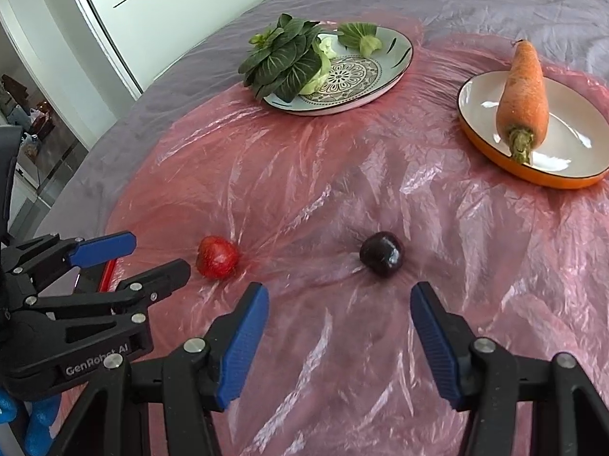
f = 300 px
Query: Should a person facing the camera turn left to look at the carrot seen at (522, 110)?
Result: yes
Query: If a spotlight sweeping sideways lit the carrot first and then the dark fruit seen at (381, 253), which way was it moving, left or right?
Result: left
Query: In the image, which direction should the red fruit seen at (218, 256) be nudged to increase its distance from the dark fruit seen at (381, 253), right or left?
Result: left
Query: Sorting the image centre and the orange-rimmed dish seen at (576, 156) by x descending, which comes first, the centre or the object?
Result: the object
